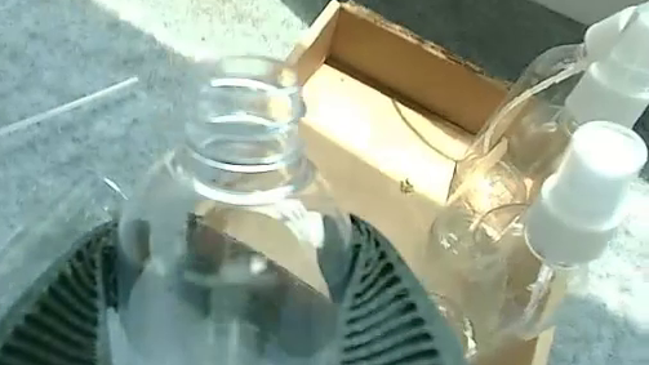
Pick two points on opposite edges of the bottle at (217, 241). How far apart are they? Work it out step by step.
Physical span ≈ 4.5 cm
Opposite edges: (119, 241), (350, 241)
Apparent span = 350 - 119 = 231 px
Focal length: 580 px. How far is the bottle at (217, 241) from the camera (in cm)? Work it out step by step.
Depth = focal length * physical span / apparent span = 580 * 4.5 / 231 = 11.3 cm
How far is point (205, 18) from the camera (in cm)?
35.6
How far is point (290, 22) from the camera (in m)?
0.366
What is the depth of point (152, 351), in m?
0.110
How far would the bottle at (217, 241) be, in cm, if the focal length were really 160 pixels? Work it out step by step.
Depth = focal length * physical span / apparent span = 160 * 4.5 / 231 = 3.1 cm
